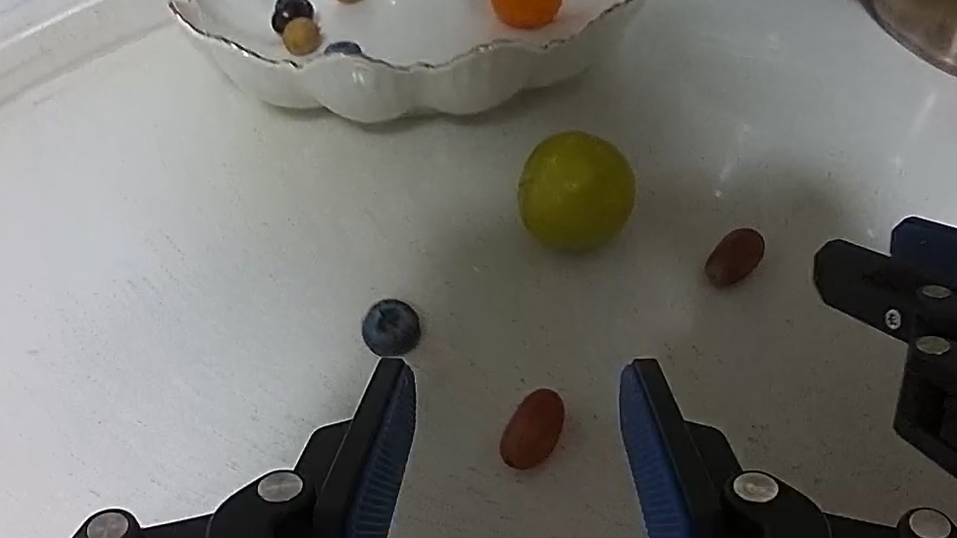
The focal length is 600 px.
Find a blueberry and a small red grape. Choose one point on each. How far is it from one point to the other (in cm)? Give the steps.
Blueberry: pixel (390, 325), depth ≈ 21.4 cm
Small red grape: pixel (531, 429), depth ≈ 18.9 cm
Offset in the image plane ≈ 5.9 cm
Depth offset = 21.4 − 18.9 = 2.5 cm
Distance = √(offset in the image plane² + depth offset²) = √(5.9² + 2.5²) = 6.4 cm
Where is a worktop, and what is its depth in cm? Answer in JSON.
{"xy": [82, 339], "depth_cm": 21.3}
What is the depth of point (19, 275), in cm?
23.2
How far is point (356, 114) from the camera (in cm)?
27.2
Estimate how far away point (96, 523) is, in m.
0.06
